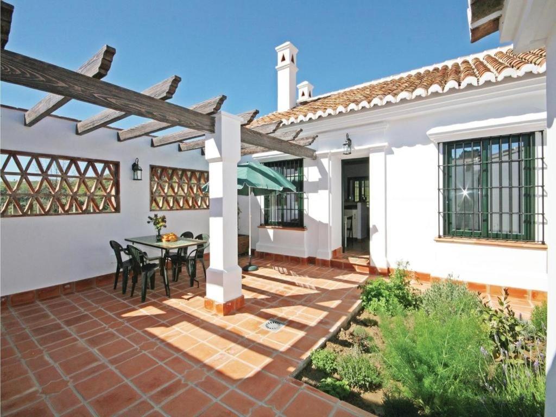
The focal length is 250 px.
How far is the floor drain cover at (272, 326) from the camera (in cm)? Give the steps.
Endpoints: (264, 322), (283, 327)
Actual size ≈ 29.7 cm
Apparent size = √((283 - 264)² + (327 - 322)²) = 20 px
Depth = focal length · actual size / apparent size = 250 · 29.7 / 20 = 371.2 cm
